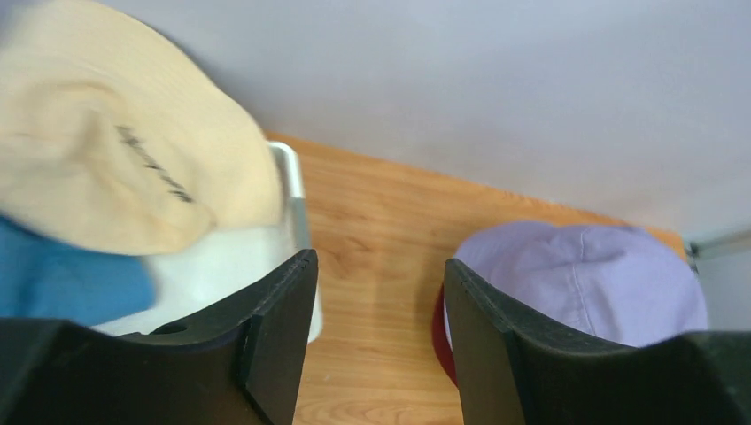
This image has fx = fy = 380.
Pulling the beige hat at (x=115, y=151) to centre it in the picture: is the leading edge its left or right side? Right
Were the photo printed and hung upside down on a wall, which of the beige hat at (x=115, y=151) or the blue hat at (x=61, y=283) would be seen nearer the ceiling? The blue hat
